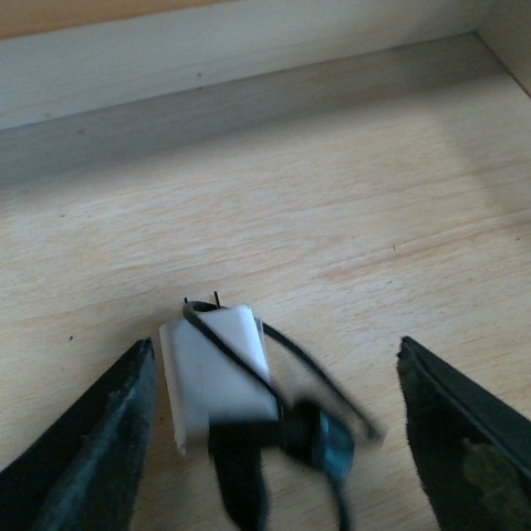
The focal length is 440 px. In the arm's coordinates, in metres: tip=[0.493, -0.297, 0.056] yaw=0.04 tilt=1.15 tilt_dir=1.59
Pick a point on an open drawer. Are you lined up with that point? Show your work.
Open drawer: pixel (371, 220)
Where the gripper would land if it went straight down: (242, 436)
Gap right in the image ≈ 0.072 m
Gap up in the image ≈ 0.118 m
Image right, in the arm's axes = (cos(yaw), sin(yaw)) = (cos(0.04), sin(0.04)) = (0.999, 0.040)
Image up, in the arm's axes = (-sin(yaw), cos(yaw)) = (-0.040, 0.999)
Move = gap right × image right + gap up × image up = 0.072 × (0.999, 0.040) + 0.118 × (-0.040, 0.999) = (0.067, 0.121) m
New position = tip + move = (0.493, -0.297) + (0.067, 0.121) = (0.560, -0.176) m
Length of the move = √(0.067² + 0.121²) = 0.138 m
Lined up (within 0.02 m)? 0.138 ≥ 0.02, so no
